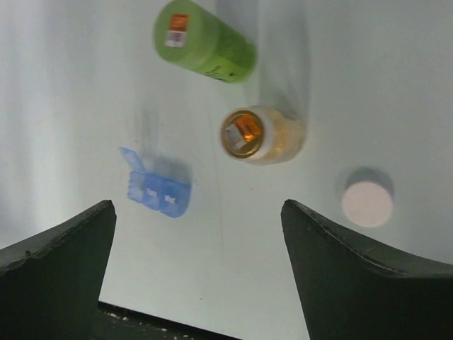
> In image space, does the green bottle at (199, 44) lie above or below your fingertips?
above
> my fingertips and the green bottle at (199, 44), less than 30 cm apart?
yes
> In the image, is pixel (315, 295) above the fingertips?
no
